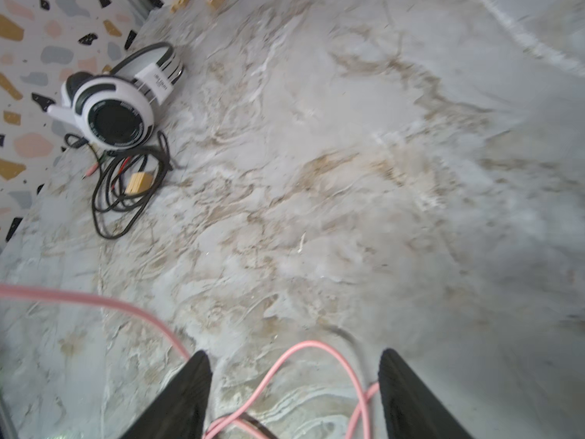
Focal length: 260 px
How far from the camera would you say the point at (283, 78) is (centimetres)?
32.9 cm

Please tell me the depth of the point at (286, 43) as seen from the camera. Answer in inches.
13.8 in

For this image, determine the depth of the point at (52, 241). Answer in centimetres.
44.3 cm

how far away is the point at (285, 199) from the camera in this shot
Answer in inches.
10.3 in

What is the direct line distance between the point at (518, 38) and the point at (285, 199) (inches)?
9.3 in

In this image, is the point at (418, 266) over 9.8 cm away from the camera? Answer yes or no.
yes

